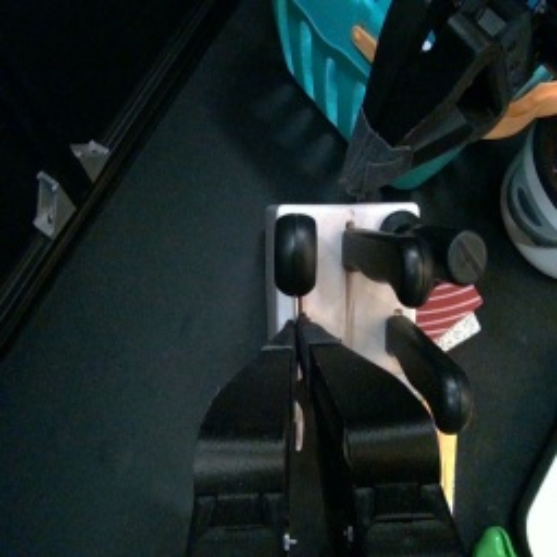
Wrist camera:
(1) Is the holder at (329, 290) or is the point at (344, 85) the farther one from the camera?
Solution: The point at (344, 85)
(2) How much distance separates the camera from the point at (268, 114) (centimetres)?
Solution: 33.3 cm
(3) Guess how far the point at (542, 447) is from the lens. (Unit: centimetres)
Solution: 25.0 cm
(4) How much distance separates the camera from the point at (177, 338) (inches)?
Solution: 10.5 in
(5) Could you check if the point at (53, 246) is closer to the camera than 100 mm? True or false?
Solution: False
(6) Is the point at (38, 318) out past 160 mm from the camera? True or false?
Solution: True
